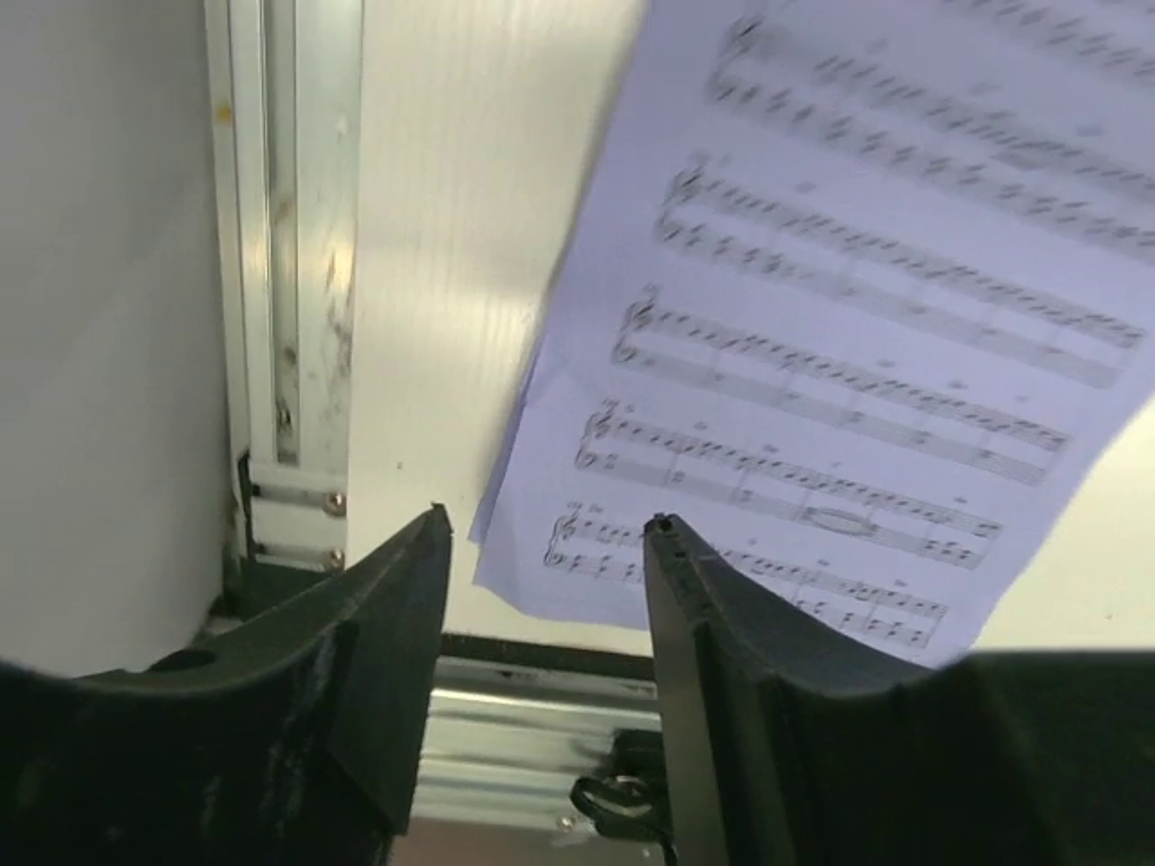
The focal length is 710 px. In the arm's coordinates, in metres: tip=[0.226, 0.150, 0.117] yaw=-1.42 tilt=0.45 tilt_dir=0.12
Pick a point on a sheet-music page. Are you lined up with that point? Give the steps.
Sheet-music page: pixel (852, 316)
Going straight down, the gripper lands at: (560, 376)
Gap right in the image: about 0.096 m
Gap up in the image: about 0.020 m
Image right, in the arm's axes = (cos(yaw), sin(yaw)) = (cos(-1.42), sin(-1.42)) = (0.150, -0.989)
Image up, in the arm's axes = (-sin(yaw), cos(yaw)) = (0.989, 0.150)
Move = gap right * image right + gap up * image up = 0.096 * (0.150, -0.989) + 0.020 * (0.989, 0.150) = (0.034, -0.092) m
Target = tip + move = (0.226, 0.150) + (0.034, -0.092) = (0.260, 0.058) m
Distance to move = sqrt(0.034^2 + (-0.092)^2) = 0.098 m
Lined up (within 0.02 m)? 0.098 >= 0.02, so no
